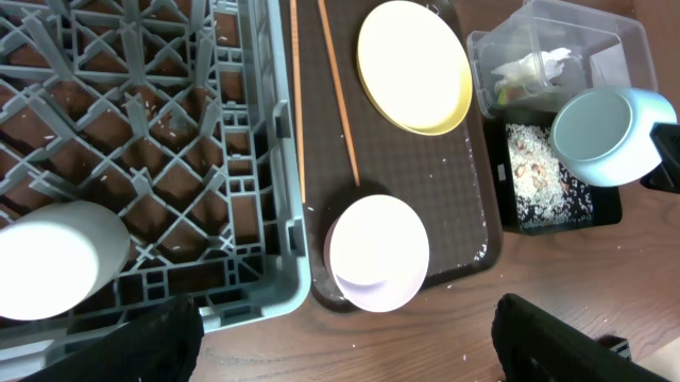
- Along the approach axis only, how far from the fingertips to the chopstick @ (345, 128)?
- ~32.9 cm.
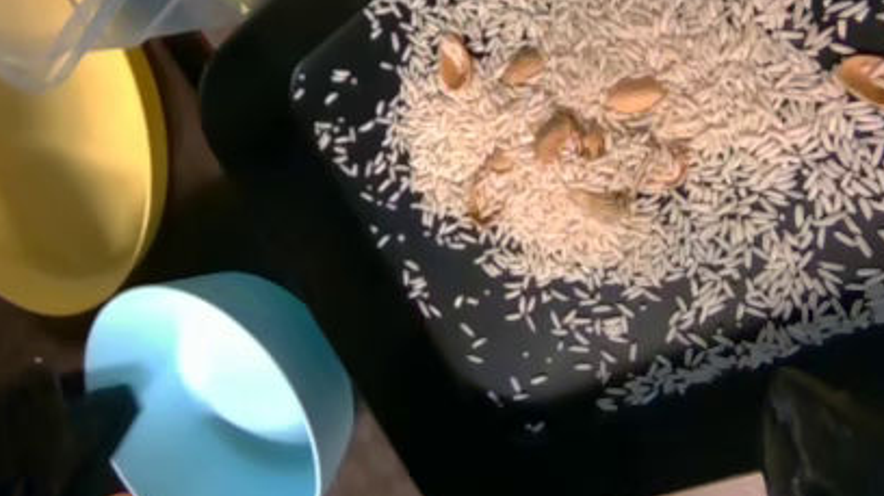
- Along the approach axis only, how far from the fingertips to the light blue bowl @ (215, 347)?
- ~18.4 cm.
